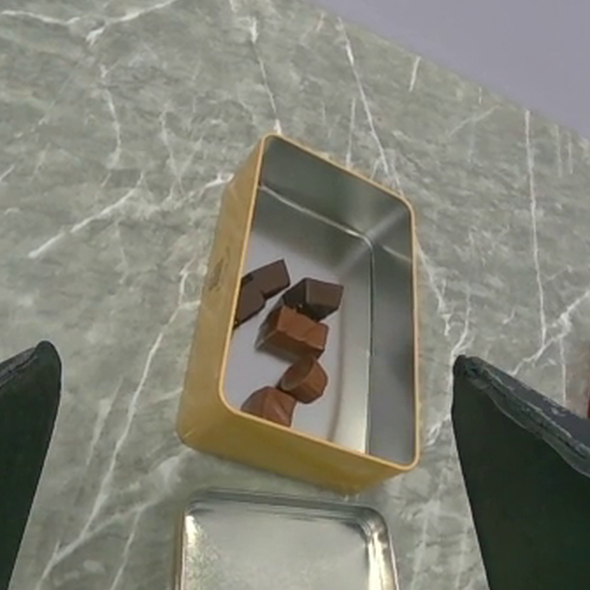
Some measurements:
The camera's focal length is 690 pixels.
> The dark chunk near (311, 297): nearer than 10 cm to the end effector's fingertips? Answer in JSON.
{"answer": false}
